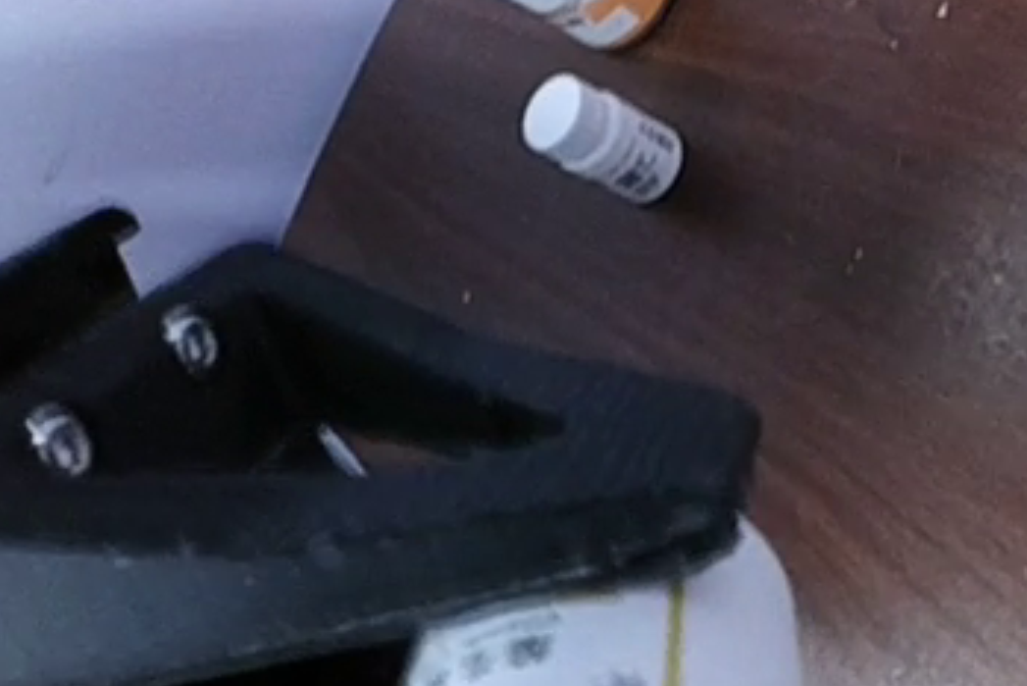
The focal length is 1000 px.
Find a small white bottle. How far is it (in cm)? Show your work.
Location: (575, 125)
Endpoints: (583, 179), (623, 100)
Size in the image = √((623 − 583)² + (179 − 100)²) = 89 px
Physical size ≈ 3.3 cm
Depth = focal length × physical size / size in the image = 1000 × 3.3 / 89 = 37.1 cm
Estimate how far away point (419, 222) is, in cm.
48.4
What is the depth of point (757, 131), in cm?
35.5
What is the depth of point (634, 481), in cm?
6.9
